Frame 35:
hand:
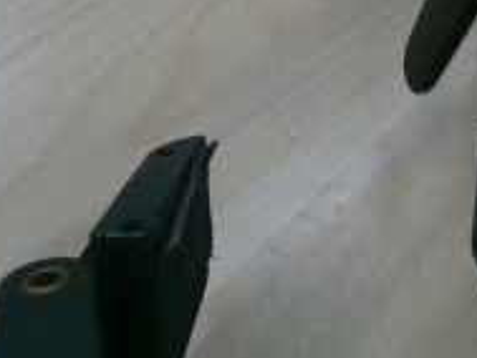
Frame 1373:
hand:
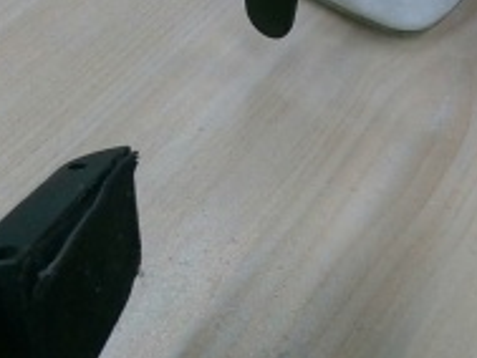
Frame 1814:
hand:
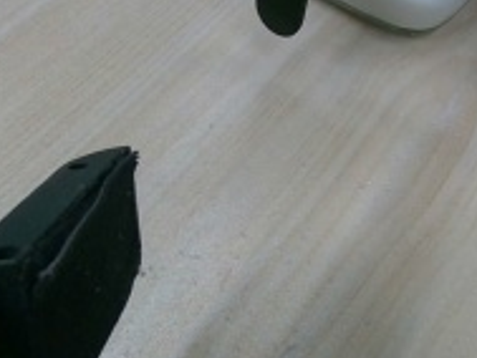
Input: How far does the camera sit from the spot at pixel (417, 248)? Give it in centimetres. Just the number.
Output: 14.2
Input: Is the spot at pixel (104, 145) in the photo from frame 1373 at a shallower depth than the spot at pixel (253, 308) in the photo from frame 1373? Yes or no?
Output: No.
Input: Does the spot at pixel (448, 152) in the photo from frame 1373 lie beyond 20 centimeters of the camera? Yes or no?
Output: No.
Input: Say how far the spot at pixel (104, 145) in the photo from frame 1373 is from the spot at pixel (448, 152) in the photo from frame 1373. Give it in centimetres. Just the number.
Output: 9.9
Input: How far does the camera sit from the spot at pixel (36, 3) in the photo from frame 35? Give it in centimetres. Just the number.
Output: 18.0
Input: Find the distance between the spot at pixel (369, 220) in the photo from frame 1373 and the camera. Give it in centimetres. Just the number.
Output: 14.6
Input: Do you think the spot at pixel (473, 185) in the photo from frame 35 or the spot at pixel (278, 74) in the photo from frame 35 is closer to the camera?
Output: spot at pixel (473, 185) in the photo from frame 35
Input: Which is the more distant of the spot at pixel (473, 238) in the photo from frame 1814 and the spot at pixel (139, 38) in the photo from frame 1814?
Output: spot at pixel (139, 38) in the photo from frame 1814
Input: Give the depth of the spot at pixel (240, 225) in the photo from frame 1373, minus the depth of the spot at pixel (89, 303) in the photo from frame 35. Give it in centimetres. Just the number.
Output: 8.2
